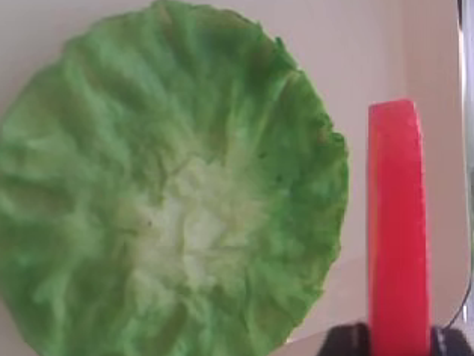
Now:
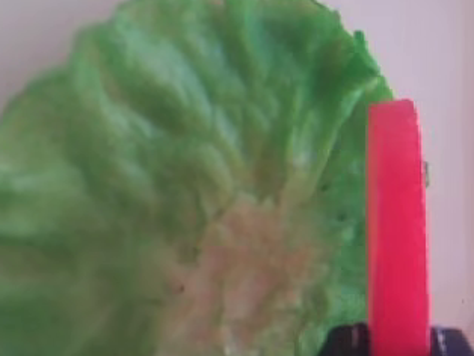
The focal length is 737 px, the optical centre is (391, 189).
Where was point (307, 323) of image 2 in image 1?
[254, 259]
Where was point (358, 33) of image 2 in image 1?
[278, 39]
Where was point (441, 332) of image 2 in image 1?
on the gripper
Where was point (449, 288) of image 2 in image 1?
hidden
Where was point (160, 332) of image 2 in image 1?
[136, 255]
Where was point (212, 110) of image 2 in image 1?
[167, 96]
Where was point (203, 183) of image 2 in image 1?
[163, 148]
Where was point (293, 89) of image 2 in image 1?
[230, 81]
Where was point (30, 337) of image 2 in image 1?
[42, 251]
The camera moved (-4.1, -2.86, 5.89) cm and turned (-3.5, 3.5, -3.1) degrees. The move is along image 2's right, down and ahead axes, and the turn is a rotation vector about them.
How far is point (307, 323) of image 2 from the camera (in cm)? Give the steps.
In image 1: (254, 259)
Lens distortion: small
With the camera's turn undone = (254, 259) rotated by (3.5, -3.5, 3.1) degrees = (205, 206)
Parallax in y = 206 - 323 = -117 px
Pixels from centre = 206 - 189 = 17 px
Depth = (focal length * move down - pixels from centre * move ahead) / parallax = (737 * (-2.86) - 17 * 5.89) / (-117) = (-2107.82 - 100.13) / (-117) = -2207.95 / (-117) = 18.9 cm
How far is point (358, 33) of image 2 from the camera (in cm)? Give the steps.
In image 1: (278, 39)
Lens distortion: small
With the camera's turn undone = (278, 39) rotated by (3.5, -3.5, 3.1) degrees = (239, -18)
Parallax in x = 239 - 358 = -119 px
Pixels from centre = 239 - 391 = -152 px
Depth = (focal length * move right - pixels from centre * move ahead) / parallax = (737 * (-4.1) - (-152) * 5.89) / (-119) = (-3021.7 - (-895.28)) / (-119) = -2126.42 / (-119) = 17.9 cm
